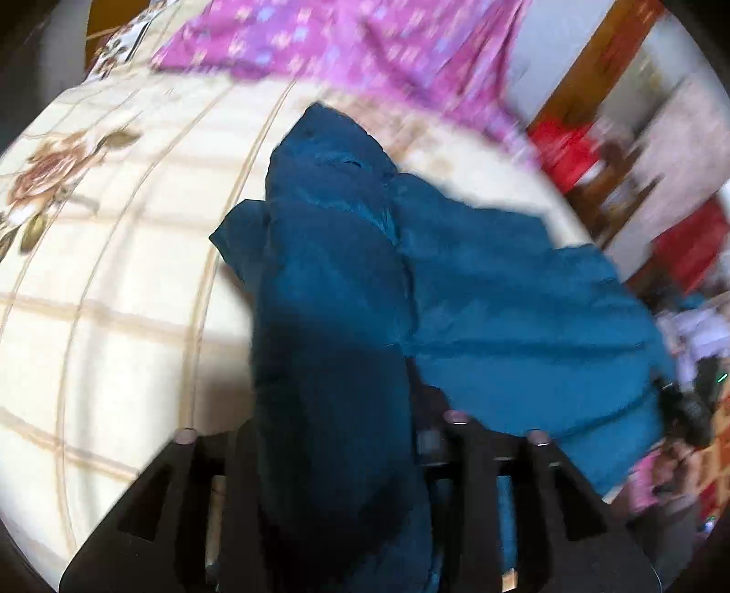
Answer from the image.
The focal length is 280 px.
1. i need the depth for the spot at <144, 177>
Approx. 202 mm
2. Which is farther out, the spot at <552, 141> or the spot at <218, 116>?
The spot at <552, 141>
3. is the spot at <345, 110> closer than 1000 mm to the camera
Yes
4. what is distance of the spot at <353, 98> to the camera
Approx. 485 mm
